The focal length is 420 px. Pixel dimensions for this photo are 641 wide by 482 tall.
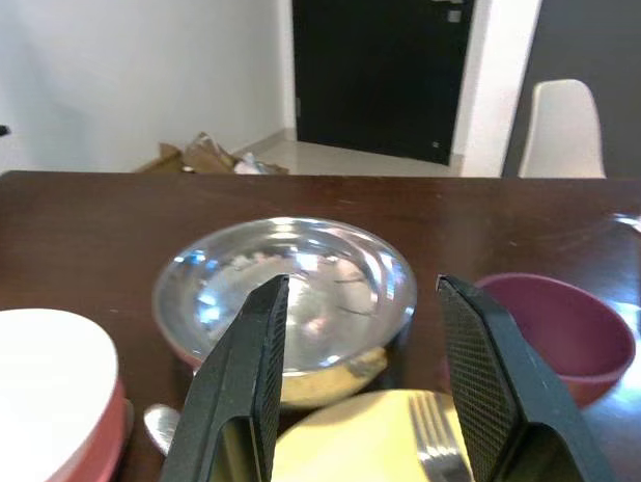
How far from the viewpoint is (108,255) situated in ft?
1.469

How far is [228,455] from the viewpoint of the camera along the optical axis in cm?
6.4

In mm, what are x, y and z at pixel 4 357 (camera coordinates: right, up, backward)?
(-202, -75, -268)

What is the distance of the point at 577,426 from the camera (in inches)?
2.53

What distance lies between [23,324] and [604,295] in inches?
18.58

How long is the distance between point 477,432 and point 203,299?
244mm

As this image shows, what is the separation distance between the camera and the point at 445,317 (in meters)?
0.104

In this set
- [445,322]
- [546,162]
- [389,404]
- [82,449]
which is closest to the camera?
[445,322]

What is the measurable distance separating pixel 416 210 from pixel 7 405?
1.443 feet

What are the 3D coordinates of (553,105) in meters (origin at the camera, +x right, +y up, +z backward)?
(0.571, 0.332, -1.021)

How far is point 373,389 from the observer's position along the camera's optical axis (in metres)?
0.294

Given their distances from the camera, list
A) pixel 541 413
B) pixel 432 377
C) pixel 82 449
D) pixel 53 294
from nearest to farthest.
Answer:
pixel 541 413
pixel 82 449
pixel 432 377
pixel 53 294

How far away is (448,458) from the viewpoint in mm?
243

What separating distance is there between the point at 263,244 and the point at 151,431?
16.0 centimetres

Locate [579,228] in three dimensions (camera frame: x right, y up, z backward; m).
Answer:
(0.307, 0.016, -0.497)

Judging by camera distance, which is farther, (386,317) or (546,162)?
(546,162)

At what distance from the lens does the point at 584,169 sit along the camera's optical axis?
109.5 centimetres

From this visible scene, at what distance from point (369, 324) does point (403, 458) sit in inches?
3.13

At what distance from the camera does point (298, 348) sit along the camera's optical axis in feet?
0.921

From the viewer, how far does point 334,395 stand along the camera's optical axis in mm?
240

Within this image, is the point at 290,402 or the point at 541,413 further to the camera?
the point at 290,402

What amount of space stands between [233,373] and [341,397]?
191mm

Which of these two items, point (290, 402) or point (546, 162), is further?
point (546, 162)
